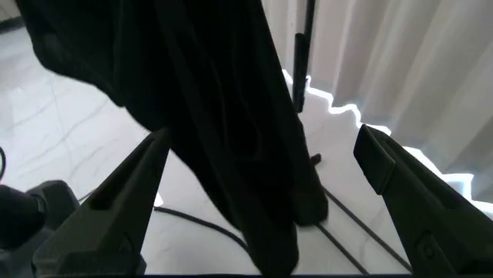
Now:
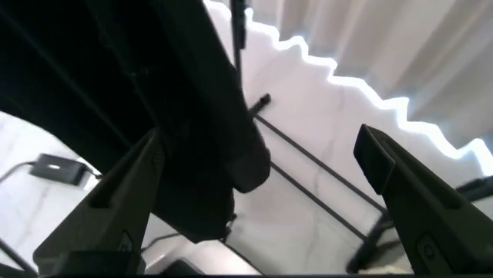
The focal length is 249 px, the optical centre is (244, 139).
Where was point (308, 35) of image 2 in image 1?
[362, 103]
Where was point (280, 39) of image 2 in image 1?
[334, 105]
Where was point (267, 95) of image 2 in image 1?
[319, 155]
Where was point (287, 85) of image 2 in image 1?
[339, 148]
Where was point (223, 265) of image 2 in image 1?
out of view
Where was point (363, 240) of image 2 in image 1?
out of view
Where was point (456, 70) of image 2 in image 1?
out of view
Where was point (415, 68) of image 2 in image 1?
[479, 144]
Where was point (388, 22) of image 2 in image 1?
[446, 98]
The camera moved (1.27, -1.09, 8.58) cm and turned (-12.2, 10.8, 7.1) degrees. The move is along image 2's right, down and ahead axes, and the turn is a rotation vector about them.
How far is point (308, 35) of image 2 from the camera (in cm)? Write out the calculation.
In image 1: (362, 103)
Lens distortion: small
Corrected for the turn = (362, 103) rotated by (12.2, -10.8, -7.1) degrees = (305, 39)
Disparity in y = 39 - 35 = 4 px, too small to triangulate
Depth by eye ≈ 135.5 cm
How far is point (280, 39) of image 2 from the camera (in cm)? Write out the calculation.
In image 1: (334, 105)
Lens distortion: small
Corrected for the turn = (334, 105) rotated by (12.2, -10.8, -7.1) degrees = (279, 43)
Disparity in y = 43 - 39 = 4 px, too small to triangulate
Depth by eye ≈ 136.3 cm
